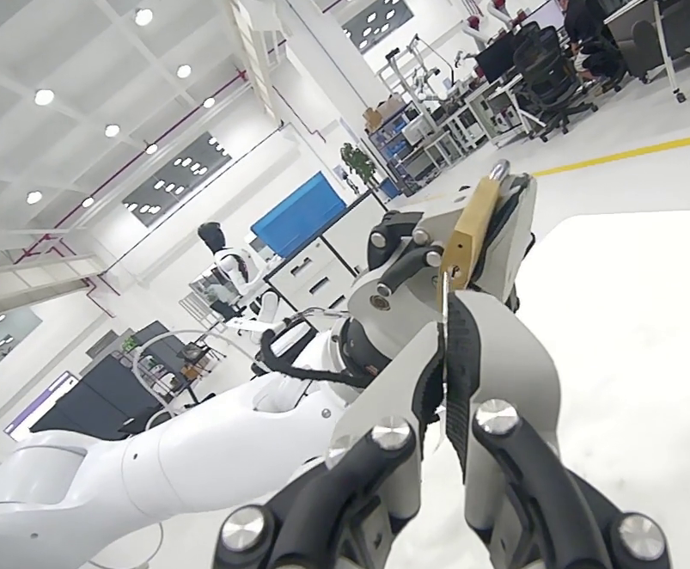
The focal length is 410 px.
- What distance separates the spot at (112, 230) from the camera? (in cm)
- 713.2 cm
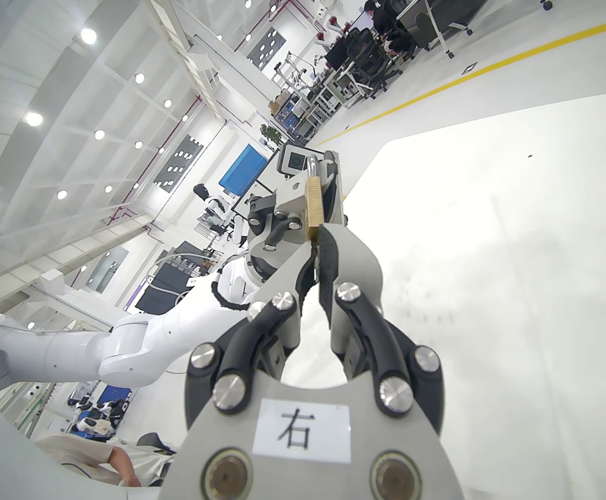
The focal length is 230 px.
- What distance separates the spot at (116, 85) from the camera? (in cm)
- 378.3 cm
